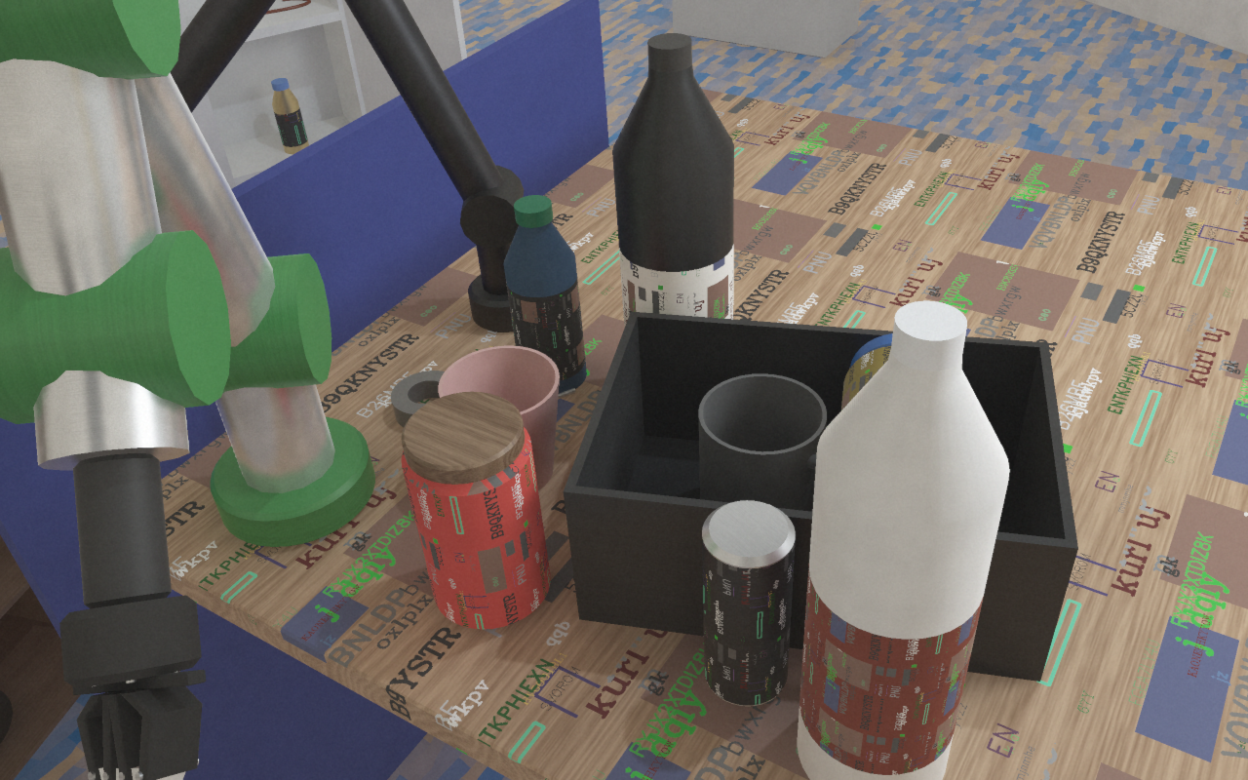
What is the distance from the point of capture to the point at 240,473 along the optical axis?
83.2 cm

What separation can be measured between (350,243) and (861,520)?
849mm

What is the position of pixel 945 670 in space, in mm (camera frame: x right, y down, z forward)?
(161, 141, 547)

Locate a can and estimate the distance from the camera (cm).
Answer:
[747, 601], 61.7 cm

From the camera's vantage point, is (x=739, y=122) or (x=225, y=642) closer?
(x=225, y=642)

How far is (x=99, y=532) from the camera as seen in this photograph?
1.748 ft

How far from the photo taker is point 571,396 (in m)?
0.94

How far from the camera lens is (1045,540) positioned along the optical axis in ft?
2.02

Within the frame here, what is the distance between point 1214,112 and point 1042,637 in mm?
3043

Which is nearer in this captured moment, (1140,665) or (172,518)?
(1140,665)

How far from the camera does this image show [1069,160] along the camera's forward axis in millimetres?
1228

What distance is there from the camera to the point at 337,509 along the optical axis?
81.4cm

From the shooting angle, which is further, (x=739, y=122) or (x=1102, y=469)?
(x=739, y=122)

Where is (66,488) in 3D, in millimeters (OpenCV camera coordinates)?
(-503, 89, 982)

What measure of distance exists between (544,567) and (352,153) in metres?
0.61

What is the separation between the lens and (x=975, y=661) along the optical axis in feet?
2.25

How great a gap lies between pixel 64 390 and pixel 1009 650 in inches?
21.82

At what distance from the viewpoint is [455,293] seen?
108.1cm
